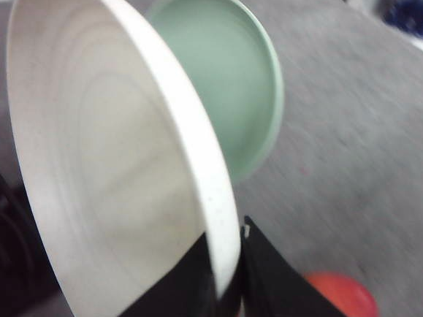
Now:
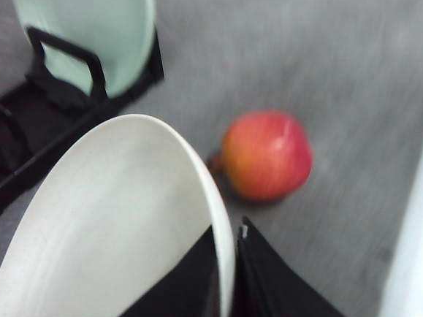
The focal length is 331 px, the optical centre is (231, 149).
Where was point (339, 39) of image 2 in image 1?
[417, 171]
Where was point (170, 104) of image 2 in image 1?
[242, 200]
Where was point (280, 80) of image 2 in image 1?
[353, 205]
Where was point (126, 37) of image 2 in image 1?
[227, 137]
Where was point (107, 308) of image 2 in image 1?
out of view
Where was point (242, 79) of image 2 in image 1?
[316, 191]
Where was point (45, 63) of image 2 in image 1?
hidden
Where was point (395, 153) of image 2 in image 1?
out of view
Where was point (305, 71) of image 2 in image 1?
[378, 202]
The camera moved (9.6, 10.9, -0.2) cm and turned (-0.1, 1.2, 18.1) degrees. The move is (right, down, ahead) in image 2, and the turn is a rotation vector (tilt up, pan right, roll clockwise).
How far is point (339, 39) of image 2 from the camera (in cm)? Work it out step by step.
Match in image 1: (417, 171)
Lens distortion: small
With the camera's turn undone = (417, 171) rotated by (0.1, -1.2, -18.1) degrees = (406, 113)
Disparity in y = 113 - 39 = 74 px
Pixels from centre = 113 - 149 = -36 px
Depth = (focal length * move down - pixels from centre * move ahead) / disparity = (331 * 10.9 - (-36) * (-0.2)) / 74 = (3607.9 - 7.2) / 74 = 3600.7 / 74 = 48.7 cm
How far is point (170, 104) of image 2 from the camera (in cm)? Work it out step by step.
Match in image 1: (242, 200)
Lens distortion: small
With the camera's turn undone = (242, 200) rotated by (0.1, -1.2, -18.1) degrees = (250, 195)
Disparity in y = 195 - 104 = 91 px
Pixels from centre = 195 - 149 = 46 px
Depth = (focal length * move down - pixels from centre * move ahead) / disparity = (331 * 10.9 - 46 * (-0.2)) / 91 = (3607.9 - (-9.2)) / 91 = 3617.1 / 91 = 39.7 cm
